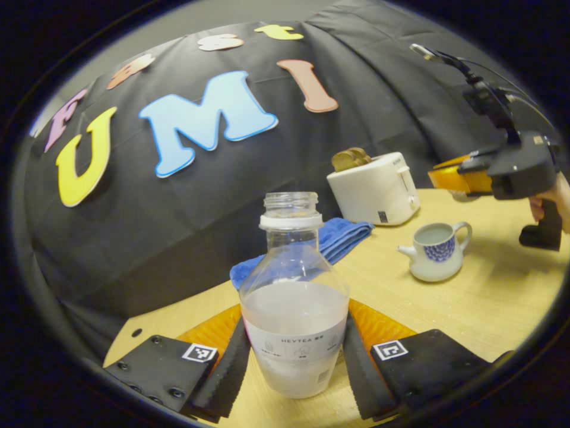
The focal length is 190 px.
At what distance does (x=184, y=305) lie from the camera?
450mm

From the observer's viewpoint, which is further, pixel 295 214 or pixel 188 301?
pixel 188 301

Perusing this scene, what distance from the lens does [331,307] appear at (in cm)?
8.3

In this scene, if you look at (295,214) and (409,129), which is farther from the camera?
(409,129)

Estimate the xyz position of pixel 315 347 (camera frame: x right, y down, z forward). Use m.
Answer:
(0.015, 0.079, 0.075)

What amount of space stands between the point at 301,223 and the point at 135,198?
57.5 cm

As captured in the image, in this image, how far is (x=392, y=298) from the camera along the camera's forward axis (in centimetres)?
21.5

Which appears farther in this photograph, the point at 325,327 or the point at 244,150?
the point at 244,150

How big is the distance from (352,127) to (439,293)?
60.6 cm

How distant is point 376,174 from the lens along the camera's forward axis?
39.2 cm

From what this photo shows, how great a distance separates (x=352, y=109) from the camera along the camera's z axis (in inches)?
22.11

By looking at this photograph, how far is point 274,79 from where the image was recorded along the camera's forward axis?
1.652ft

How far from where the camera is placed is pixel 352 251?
40.6 centimetres

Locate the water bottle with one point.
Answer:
[294, 309]

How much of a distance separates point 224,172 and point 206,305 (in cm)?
41.0

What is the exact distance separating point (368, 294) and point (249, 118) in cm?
57.0

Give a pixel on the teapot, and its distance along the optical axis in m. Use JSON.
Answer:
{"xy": [435, 251], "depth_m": 0.186}

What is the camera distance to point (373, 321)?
0.088 metres

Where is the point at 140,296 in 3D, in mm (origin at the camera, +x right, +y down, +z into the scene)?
(-497, 311, 446)
